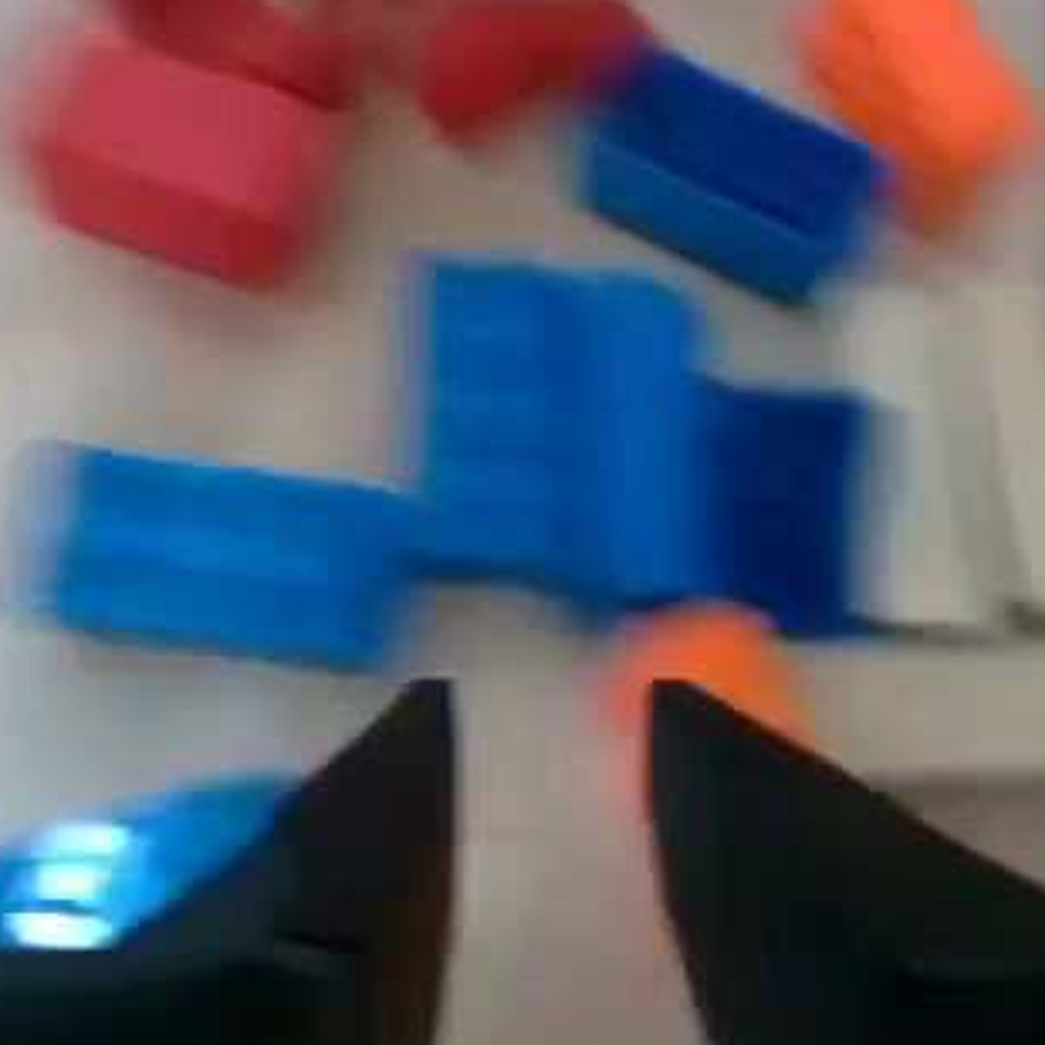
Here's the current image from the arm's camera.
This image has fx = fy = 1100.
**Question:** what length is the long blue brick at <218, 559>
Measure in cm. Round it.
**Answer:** About 7 centimetres.

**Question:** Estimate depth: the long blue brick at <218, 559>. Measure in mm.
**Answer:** About 192 millimetres.

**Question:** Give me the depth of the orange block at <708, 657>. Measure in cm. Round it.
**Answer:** About 19 centimetres.

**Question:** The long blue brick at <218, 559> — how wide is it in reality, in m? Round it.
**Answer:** About 0.03 metres.

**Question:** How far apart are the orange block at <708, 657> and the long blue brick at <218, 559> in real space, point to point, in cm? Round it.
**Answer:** About 9 centimetres.

